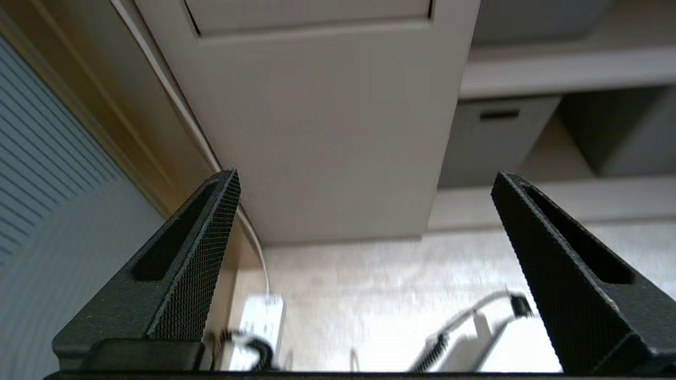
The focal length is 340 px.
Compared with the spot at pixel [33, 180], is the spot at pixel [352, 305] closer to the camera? no
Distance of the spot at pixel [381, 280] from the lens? 32.6 inches
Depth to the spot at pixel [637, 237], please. 32.8 inches
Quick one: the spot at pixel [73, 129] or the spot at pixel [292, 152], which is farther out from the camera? the spot at pixel [292, 152]
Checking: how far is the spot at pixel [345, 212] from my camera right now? 29.5 inches
